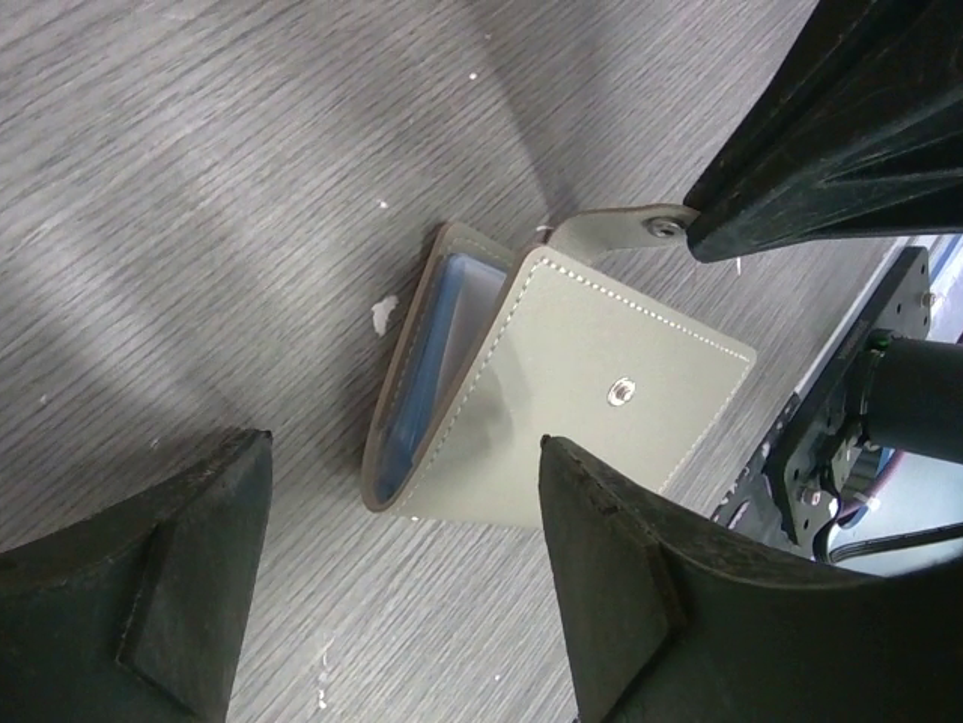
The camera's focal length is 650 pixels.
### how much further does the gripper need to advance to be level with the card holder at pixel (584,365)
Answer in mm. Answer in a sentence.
Ignoring sideways offset, the card holder at pixel (584,365) is ahead of the fingertips along the gripper's axis by 21 millimeters.

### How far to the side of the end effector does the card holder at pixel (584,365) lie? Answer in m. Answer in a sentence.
The side offset from the fingertips to the card holder at pixel (584,365) works out to 0.045 meters to the right.

